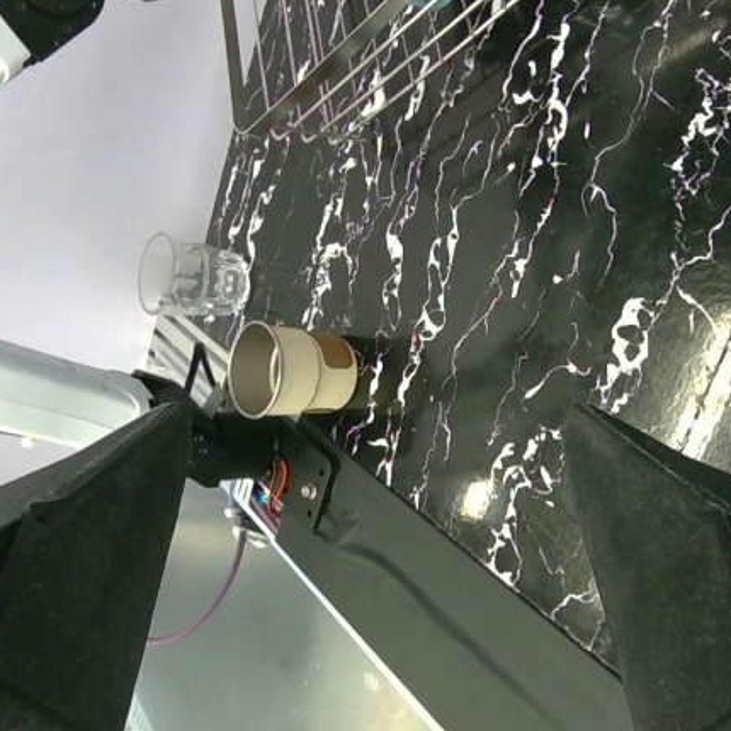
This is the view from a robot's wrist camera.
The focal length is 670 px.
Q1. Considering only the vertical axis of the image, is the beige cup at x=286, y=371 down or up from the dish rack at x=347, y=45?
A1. down

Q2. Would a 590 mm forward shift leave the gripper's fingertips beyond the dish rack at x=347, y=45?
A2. yes

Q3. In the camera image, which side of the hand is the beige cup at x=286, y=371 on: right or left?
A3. left

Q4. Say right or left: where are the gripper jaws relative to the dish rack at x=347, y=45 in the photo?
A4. right

